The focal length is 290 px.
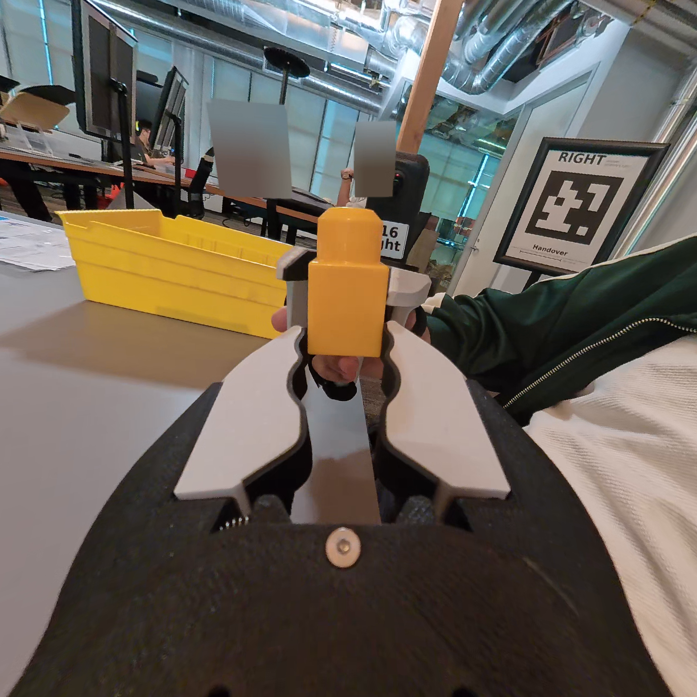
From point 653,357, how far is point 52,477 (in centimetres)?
44.1

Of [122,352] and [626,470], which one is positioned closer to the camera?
[626,470]

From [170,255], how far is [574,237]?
2.927ft

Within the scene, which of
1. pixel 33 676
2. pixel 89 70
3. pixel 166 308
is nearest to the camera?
pixel 33 676

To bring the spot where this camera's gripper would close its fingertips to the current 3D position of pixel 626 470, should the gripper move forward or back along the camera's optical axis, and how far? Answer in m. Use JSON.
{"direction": "forward", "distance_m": 0.045}

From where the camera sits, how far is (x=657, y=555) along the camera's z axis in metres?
0.157

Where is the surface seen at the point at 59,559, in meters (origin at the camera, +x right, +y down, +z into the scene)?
(-0.141, 0.103, 0.143)

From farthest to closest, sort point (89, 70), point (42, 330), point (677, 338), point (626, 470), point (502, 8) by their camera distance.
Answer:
1. point (502, 8)
2. point (89, 70)
3. point (42, 330)
4. point (677, 338)
5. point (626, 470)

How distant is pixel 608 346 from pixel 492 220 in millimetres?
3771

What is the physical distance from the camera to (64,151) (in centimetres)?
227.6

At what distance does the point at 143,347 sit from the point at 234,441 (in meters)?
0.309

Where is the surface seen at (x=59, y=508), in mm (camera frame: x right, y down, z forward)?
(-160, 89, 162)

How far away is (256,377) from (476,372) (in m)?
0.365

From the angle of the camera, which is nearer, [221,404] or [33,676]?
[33,676]

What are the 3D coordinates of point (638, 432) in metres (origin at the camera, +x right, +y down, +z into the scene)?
(0.217, 0.063, 0.220)

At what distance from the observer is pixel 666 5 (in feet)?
5.810

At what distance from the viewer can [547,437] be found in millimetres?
241

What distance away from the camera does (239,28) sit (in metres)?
4.027

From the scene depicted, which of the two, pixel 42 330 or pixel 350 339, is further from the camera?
pixel 42 330

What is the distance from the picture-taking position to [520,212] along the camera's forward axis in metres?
0.793

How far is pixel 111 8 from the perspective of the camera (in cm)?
464.8

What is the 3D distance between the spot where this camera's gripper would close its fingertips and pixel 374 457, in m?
0.211

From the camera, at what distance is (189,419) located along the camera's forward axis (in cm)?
7.9

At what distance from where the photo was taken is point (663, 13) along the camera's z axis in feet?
5.882

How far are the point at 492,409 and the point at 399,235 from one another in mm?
205

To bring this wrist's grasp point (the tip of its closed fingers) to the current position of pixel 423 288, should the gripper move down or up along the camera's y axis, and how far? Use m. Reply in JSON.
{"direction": "up", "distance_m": 0.023}

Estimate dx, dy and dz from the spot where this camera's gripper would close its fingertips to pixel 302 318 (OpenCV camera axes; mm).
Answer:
(-27, -10, 41)
